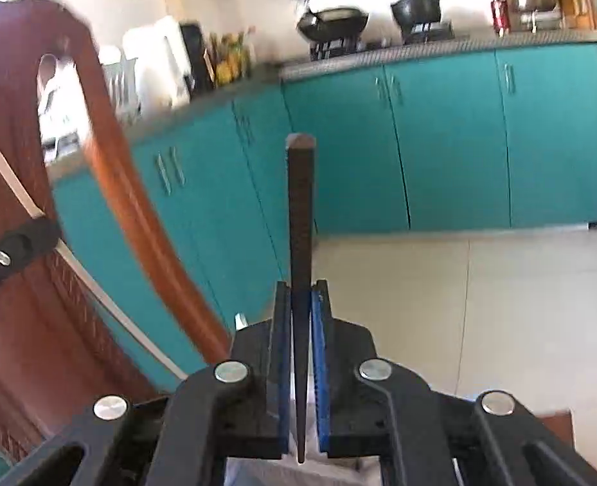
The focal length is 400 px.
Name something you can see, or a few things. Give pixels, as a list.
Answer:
- dark chopstick (300, 220)

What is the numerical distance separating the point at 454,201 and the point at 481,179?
14.7 centimetres

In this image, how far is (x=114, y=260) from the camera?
0.82 meters

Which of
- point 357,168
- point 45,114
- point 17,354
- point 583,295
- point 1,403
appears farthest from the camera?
point 357,168

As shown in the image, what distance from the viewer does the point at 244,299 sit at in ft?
4.22

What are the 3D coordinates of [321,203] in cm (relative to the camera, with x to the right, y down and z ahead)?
(10.1, -17.2, 173.2)

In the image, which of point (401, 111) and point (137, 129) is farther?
point (401, 111)

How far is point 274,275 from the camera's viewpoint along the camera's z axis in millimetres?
1446

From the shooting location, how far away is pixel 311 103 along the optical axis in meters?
1.52

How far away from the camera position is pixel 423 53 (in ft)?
4.10

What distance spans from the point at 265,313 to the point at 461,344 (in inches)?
26.54

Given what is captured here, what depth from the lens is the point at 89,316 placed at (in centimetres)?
32.0

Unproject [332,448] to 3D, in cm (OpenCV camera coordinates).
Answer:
(0.7, 4.2, 7.3)

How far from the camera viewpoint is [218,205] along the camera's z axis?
117.3 cm

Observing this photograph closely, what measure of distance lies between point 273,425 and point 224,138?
120.2 centimetres

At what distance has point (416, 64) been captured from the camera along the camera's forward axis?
128.1 centimetres

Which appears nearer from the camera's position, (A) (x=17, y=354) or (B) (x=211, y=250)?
(A) (x=17, y=354)

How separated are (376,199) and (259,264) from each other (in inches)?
23.09
